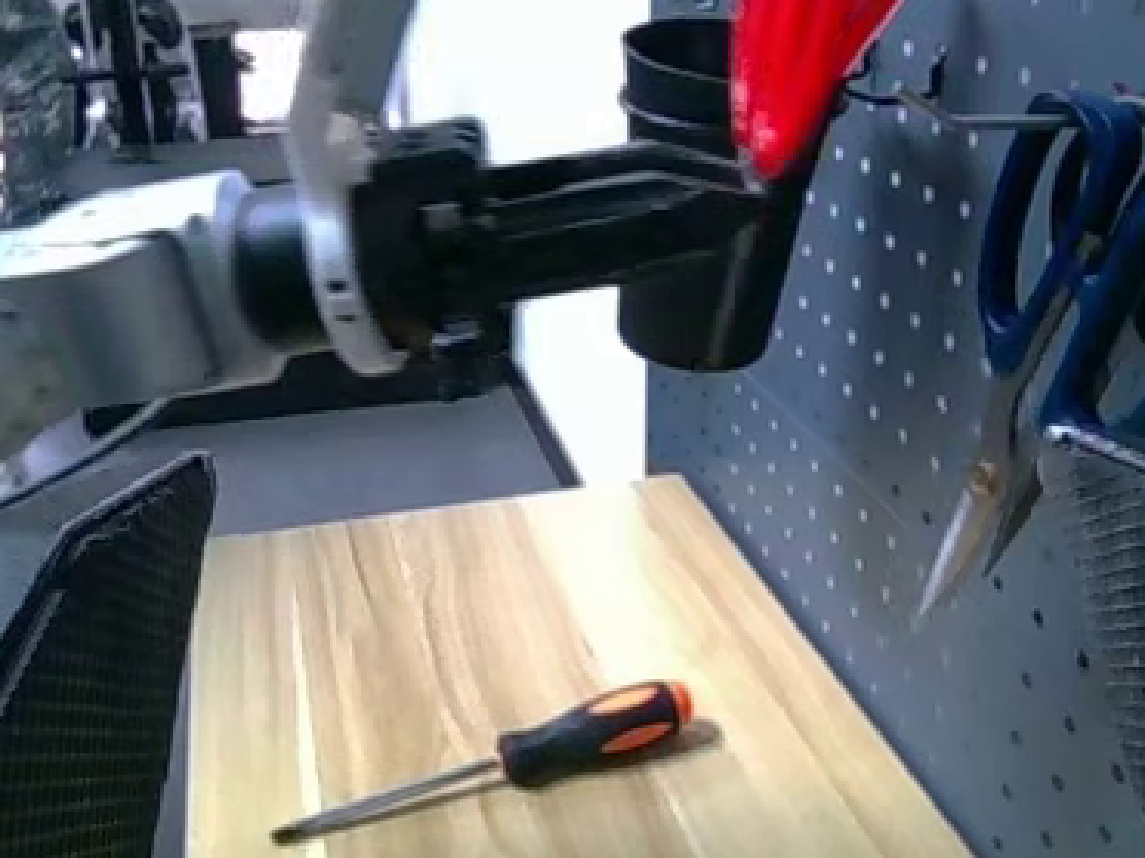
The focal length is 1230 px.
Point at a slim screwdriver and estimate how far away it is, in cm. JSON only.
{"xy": [621, 723], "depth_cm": 50.6}
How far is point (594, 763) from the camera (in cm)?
50.5
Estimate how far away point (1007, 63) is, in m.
0.378
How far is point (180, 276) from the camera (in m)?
0.329
